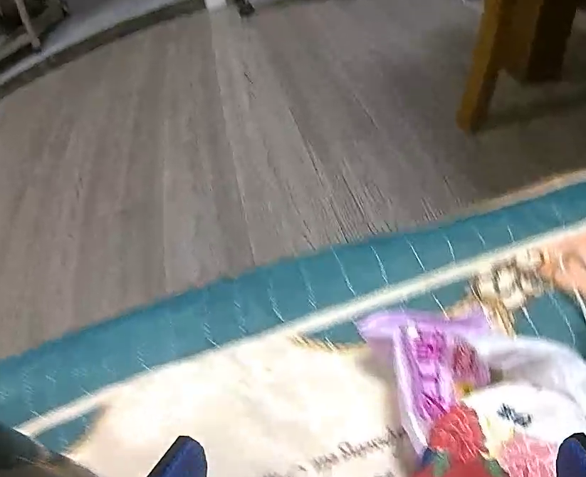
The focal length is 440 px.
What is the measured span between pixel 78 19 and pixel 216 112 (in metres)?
1.536

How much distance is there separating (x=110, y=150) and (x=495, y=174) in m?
0.691

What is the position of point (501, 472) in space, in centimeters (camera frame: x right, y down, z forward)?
(6.8, 7.7, 11.9)

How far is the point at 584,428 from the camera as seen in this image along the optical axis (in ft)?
0.426

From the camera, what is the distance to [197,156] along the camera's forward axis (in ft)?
2.376

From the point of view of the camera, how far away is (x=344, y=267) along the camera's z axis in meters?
0.224

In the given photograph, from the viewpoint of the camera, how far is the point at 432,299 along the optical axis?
205 millimetres

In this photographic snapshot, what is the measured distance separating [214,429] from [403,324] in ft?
0.315

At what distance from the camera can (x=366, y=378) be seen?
187 millimetres

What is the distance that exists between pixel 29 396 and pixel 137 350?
0.248ft

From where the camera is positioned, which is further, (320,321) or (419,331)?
(320,321)

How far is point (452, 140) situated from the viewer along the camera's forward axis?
658 millimetres

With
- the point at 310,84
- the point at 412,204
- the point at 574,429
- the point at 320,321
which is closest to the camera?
the point at 574,429

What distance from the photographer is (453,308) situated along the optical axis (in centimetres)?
20.1

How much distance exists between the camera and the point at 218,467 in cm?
17.1

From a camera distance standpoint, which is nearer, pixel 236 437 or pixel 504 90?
pixel 236 437

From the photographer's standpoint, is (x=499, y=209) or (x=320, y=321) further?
(x=499, y=209)

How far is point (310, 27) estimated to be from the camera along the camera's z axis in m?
1.043

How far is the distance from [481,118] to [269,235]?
1.266 feet

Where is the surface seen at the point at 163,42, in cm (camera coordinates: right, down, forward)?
(-39.7, -58.0, 116.4)

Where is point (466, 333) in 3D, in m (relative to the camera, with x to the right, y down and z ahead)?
(0.069, 0.037, 0.164)

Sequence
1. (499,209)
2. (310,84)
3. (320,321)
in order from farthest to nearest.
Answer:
(310,84)
(499,209)
(320,321)

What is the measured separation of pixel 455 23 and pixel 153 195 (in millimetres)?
851
